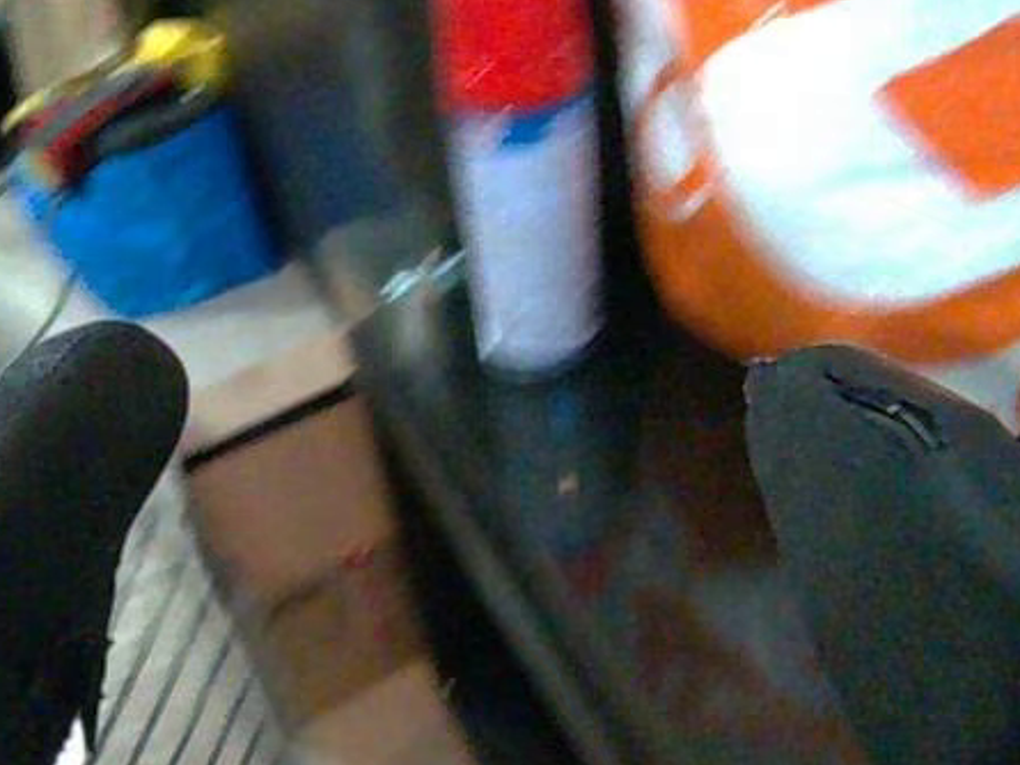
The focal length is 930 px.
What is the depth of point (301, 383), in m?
1.038
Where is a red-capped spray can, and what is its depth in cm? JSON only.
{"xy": [514, 30], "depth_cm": 36.7}
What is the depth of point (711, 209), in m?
0.364
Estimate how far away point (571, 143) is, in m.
0.403
